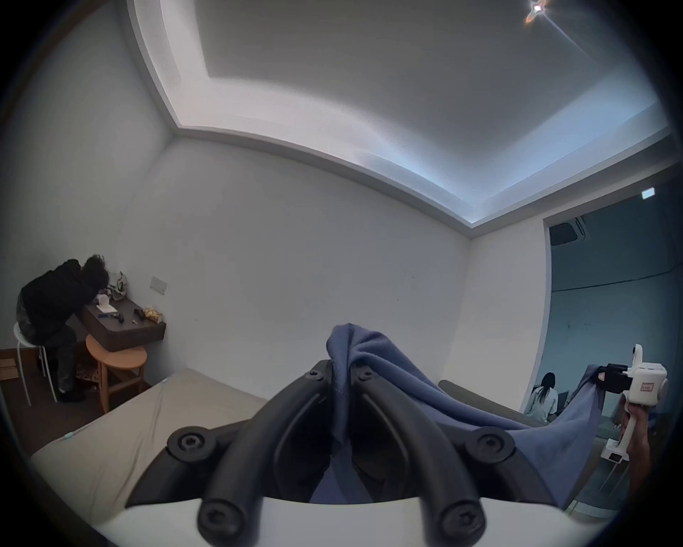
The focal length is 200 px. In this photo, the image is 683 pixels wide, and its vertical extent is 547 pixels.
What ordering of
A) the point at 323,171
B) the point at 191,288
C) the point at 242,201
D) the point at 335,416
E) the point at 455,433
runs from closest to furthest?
the point at 455,433 < the point at 335,416 < the point at 191,288 < the point at 242,201 < the point at 323,171

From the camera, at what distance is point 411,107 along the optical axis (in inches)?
42.37

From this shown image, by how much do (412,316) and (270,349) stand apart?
1.09m

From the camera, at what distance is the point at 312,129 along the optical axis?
4.874 ft

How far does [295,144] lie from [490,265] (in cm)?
188.9

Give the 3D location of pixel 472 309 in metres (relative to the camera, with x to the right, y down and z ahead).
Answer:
(1.116, 0.297, 1.478)

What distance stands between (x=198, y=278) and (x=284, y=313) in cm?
69.9

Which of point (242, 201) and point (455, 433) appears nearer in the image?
point (455, 433)

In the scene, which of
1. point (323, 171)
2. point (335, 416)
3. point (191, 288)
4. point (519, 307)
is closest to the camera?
point (335, 416)

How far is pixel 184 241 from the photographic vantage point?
1.24 meters

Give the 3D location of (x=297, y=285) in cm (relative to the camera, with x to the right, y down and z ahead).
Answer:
(-30.9, 7.4, 137.6)

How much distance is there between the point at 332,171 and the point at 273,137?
571 millimetres

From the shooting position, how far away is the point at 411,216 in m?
1.65

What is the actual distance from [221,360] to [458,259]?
2.15 metres

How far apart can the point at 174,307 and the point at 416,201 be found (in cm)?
211.1

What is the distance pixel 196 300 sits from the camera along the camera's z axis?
121.0 centimetres

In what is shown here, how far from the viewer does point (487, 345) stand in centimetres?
118.9

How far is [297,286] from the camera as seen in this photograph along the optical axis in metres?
1.38

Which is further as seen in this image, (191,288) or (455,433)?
(191,288)

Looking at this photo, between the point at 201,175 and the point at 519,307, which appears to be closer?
the point at 519,307

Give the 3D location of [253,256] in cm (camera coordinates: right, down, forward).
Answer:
(-62.4, -12.8, 133.8)

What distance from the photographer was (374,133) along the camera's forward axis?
1412 millimetres

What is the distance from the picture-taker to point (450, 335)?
1.57m
